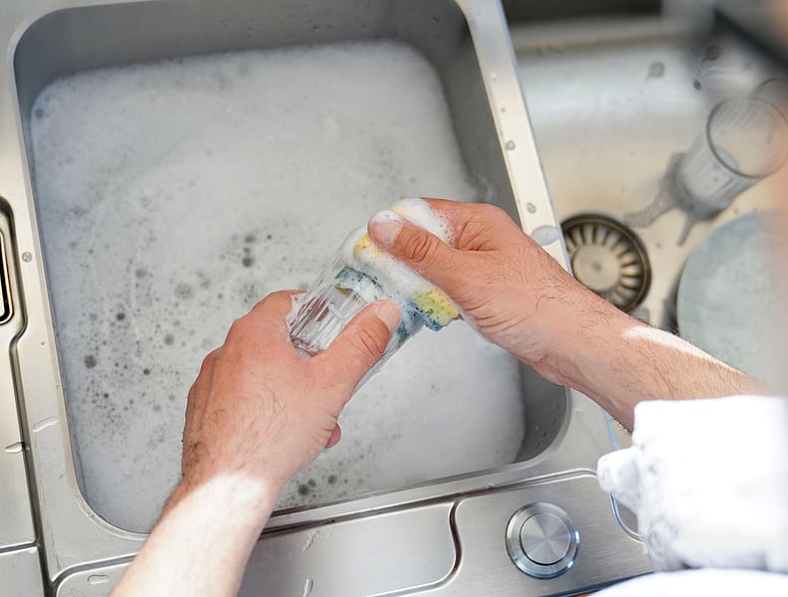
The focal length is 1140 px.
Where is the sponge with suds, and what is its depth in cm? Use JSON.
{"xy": [402, 274], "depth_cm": 70.1}
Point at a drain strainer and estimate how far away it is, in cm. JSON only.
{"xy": [608, 259], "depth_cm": 97.2}
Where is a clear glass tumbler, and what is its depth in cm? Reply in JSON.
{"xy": [341, 305], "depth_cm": 71.0}
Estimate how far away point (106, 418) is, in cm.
79.0
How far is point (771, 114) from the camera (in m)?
0.93
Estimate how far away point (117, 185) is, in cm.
85.4
